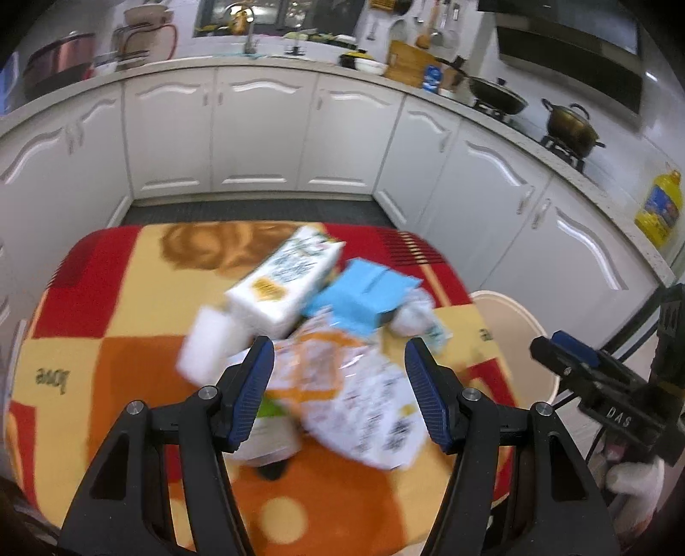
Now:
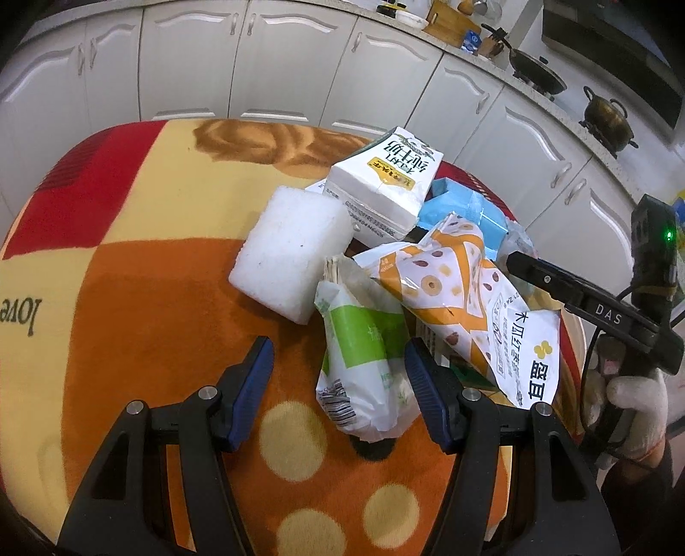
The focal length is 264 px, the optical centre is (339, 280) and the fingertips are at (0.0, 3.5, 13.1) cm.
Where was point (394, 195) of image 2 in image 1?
[266, 309]
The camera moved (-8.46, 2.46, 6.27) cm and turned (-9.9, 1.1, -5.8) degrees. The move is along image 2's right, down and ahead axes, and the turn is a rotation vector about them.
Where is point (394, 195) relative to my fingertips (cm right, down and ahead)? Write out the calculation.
Match in image 1: (266, 309)
Lens distortion: small
Corrected for the turn = (266, 309) rotated by (9.9, -1.1, 5.8) degrees = (260, 256)
Disparity in x = 260 - 394 = -134 px
Pixels from centre = 260 - 339 = -79 px
Depth = (focal length * move right - pixels from centre * move ahead) / disparity = (264 * (-8.46) - (-79) * 6.27) / (-134) = (-2233.44 - (-495.33)) / (-134) = -1738.11 / (-134) = 13.0 cm
Right of the camera ≈ 2.9 cm
Down from the camera ≈ -4.4 cm
Offset = (right, down, depth) - fingertips = (2.9, -4.4, 13.0) - (0.0, 3.5, 13.1) = (2.9, -7.9, -0.1) cm
Between the fingers? no
